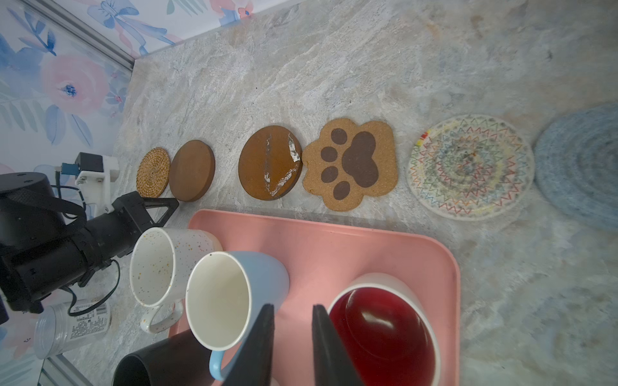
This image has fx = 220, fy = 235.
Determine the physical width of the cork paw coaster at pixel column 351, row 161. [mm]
Maybe 120 mm.
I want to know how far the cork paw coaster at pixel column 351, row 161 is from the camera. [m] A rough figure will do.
Close to 0.29 m.
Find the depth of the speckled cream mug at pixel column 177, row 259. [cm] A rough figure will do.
Roughly 26 cm.
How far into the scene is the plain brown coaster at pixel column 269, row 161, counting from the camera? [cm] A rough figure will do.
34 cm, roughly.
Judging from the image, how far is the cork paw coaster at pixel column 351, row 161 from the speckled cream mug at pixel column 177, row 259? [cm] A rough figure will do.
That's roughly 24 cm.
